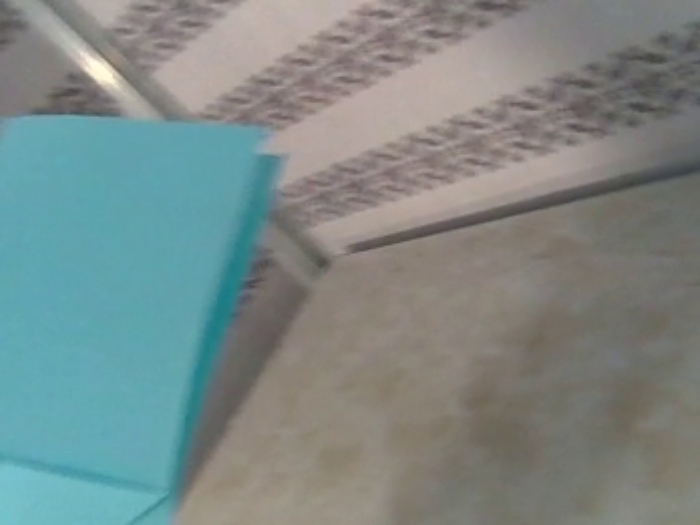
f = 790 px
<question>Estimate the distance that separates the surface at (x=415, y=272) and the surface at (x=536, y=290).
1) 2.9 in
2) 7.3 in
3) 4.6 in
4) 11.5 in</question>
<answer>2</answer>
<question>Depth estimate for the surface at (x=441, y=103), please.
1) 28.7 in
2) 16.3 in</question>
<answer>1</answer>
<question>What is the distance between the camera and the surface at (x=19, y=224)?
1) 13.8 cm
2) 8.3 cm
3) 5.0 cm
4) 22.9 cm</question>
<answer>4</answer>
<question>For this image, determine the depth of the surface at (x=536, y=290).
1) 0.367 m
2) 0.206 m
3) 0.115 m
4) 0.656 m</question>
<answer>4</answer>
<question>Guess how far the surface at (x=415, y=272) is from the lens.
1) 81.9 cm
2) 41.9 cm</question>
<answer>1</answer>
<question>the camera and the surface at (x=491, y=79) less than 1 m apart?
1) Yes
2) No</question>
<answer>1</answer>
